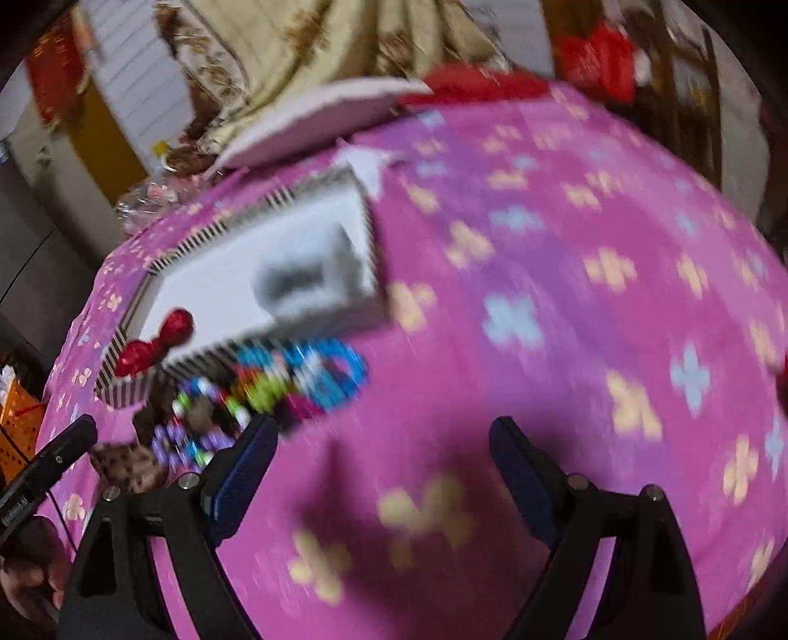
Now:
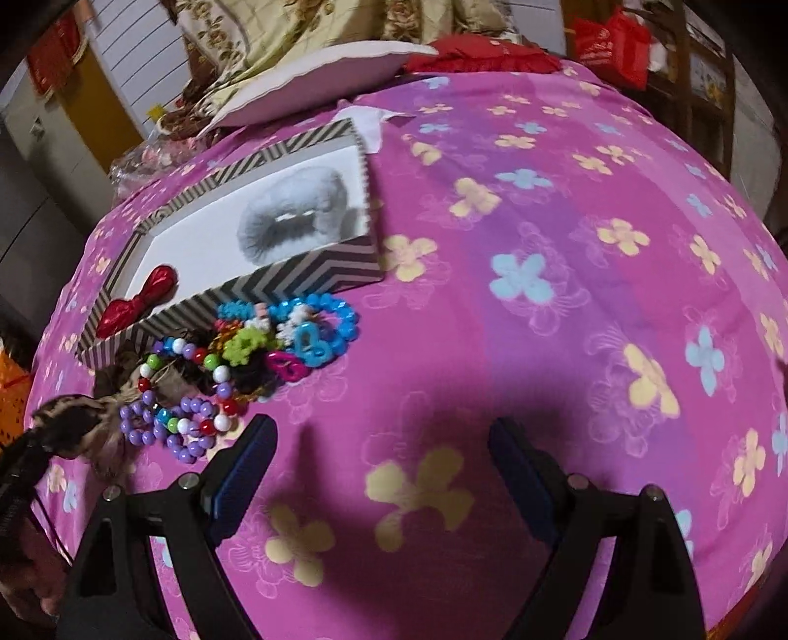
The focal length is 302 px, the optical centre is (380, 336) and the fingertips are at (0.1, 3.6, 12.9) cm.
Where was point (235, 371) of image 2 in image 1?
[256, 414]
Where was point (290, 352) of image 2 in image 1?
[306, 394]
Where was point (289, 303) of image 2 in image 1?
[302, 349]
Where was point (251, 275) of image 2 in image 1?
[267, 327]
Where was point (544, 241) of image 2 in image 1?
[534, 283]
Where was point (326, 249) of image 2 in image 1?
[335, 305]
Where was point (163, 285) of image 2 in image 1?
[181, 330]
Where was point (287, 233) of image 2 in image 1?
[297, 283]
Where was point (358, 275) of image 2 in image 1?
[364, 321]
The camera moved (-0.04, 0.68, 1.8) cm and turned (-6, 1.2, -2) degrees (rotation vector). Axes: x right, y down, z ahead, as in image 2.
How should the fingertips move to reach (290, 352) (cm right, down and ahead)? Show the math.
Same point in image 1: (306, 394)
Lens distortion: small
Corrected for the turn = (306, 394) rotated by (6, -1.2, 2) degrees = (299, 359)
Disparity in x = 299 − 290 = 9 px, too small to triangulate
Depth by eye ≈ 14.9 cm
Right of the camera ≈ -4.6 cm
Down from the camera ≈ 0.8 cm
Offset = (right, down, depth) − fingertips = (-4.6, 0.8, 14.9) − (0.1, 3.6, 12.9) = (-4.7, -2.8, 2.0) cm
Would closing now pinch that exact spot? no
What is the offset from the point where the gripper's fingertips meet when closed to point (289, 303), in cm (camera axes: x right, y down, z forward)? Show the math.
Same point in image 1: (302, 349)
Lens distortion: too large to triangulate
Depth by eye ≈ 17.1 cm
Right of the camera ≈ -5.4 cm
Down from the camera ≈ -1.9 cm
Offset = (right, down, depth) − fingertips = (-5.4, -1.9, 17.1) − (0.1, 3.6, 12.9) = (-5.5, -5.5, 4.2) cm
Would closing now pinch that exact spot? no
